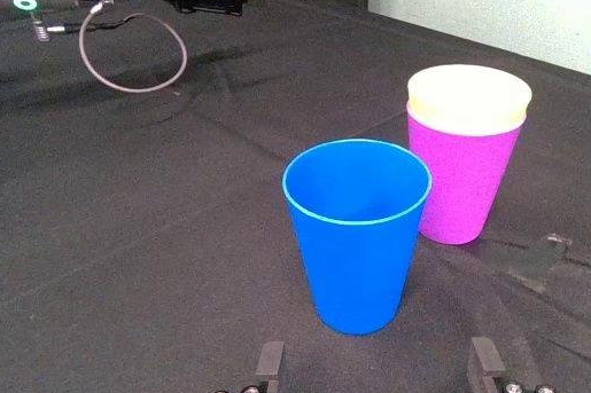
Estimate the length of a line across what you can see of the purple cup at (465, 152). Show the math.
Actual span ≈ 10.6 cm
Opposite edges: (460, 245), (471, 65)
Span in pixels = sqrt((471 - 460)^2 + (245 - 65)^2) = 180 px
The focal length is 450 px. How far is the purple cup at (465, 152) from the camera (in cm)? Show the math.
Distance = focal length * actual span / span in pixels = 450 * 10.6 / 180 = 26.5 cm
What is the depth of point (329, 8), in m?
0.700
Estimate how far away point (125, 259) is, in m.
0.272
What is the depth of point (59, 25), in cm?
38.5
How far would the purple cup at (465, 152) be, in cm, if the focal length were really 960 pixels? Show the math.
Distance = focal length * actual span / span in pixels = 960 * 10.6 / 180 = 56.5 cm
